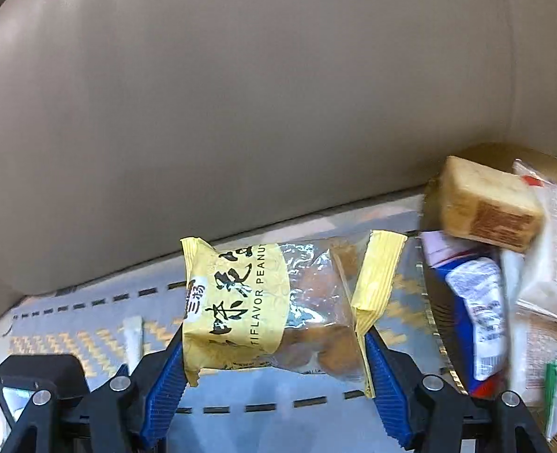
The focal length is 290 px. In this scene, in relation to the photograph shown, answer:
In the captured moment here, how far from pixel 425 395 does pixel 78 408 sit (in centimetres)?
9.9

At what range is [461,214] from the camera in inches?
6.61

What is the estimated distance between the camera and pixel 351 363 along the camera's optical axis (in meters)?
0.100

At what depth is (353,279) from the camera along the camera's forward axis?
103mm

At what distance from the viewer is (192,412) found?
22.3 centimetres

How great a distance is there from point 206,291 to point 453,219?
0.164 m

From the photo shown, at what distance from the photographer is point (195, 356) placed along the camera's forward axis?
0.096m

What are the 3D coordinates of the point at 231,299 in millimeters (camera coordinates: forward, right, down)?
(101, -17, 26)

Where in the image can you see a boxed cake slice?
(486,205)

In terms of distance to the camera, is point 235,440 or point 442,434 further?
point 235,440

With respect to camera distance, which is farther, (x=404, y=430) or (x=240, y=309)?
(x=240, y=309)

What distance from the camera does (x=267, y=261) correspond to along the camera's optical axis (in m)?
0.109

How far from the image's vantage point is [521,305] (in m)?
0.131

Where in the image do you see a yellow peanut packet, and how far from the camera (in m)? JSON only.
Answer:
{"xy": [275, 308], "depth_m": 0.097}

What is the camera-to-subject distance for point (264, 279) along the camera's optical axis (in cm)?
10.5

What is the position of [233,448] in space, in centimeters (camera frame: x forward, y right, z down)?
(19.6, -4.0, 19.2)

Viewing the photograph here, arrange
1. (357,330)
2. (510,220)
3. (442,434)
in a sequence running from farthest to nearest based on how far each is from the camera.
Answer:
(510,220)
(357,330)
(442,434)

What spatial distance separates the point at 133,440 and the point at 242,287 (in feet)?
0.214

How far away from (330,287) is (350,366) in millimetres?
34
